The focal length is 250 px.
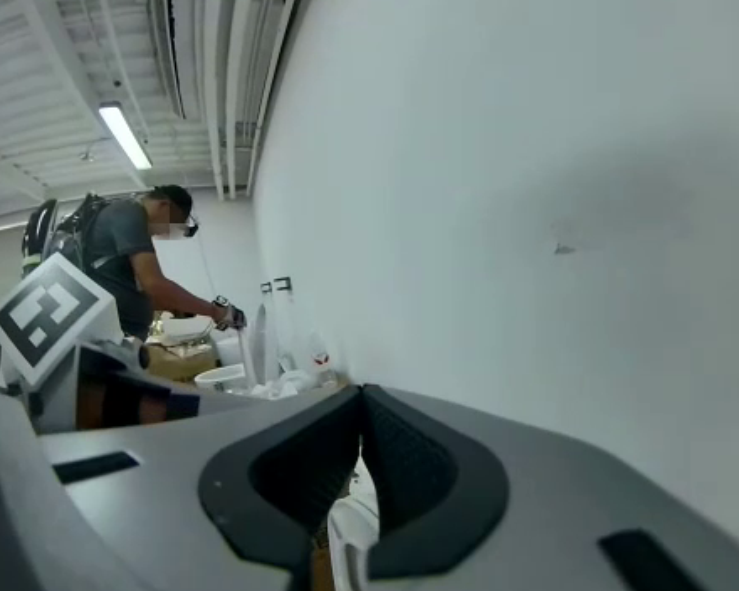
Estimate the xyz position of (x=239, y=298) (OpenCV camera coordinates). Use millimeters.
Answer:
(-1746, 60, 3209)

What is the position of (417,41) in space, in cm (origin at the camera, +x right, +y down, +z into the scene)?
(9.9, -50.5, 35.9)

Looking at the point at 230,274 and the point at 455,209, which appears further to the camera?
the point at 230,274

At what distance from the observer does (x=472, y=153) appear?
1.139 feet

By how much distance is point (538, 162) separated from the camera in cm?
26.7

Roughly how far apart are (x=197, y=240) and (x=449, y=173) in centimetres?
360.6

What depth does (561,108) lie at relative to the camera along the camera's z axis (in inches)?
8.49

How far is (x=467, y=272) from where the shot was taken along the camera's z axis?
41.8 centimetres

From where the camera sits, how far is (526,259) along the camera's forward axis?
319 mm

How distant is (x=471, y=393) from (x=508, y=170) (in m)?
0.394

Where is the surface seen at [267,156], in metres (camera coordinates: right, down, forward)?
(-0.863, -1.151, 1.858)

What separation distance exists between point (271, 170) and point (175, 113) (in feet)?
3.284

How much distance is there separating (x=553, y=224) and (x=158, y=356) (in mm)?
2983

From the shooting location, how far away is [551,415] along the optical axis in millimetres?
319

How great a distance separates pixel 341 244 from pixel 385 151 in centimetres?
37.2

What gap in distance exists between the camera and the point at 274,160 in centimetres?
164.1

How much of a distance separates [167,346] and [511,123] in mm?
3186

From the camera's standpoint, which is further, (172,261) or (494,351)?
(172,261)

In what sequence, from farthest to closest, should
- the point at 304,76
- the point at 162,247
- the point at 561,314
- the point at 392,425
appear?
1. the point at 162,247
2. the point at 304,76
3. the point at 561,314
4. the point at 392,425

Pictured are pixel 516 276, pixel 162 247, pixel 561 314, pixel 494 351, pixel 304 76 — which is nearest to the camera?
pixel 561 314

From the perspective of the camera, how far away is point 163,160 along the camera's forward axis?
7.407ft

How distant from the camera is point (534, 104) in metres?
0.241

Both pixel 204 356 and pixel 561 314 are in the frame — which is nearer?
pixel 561 314
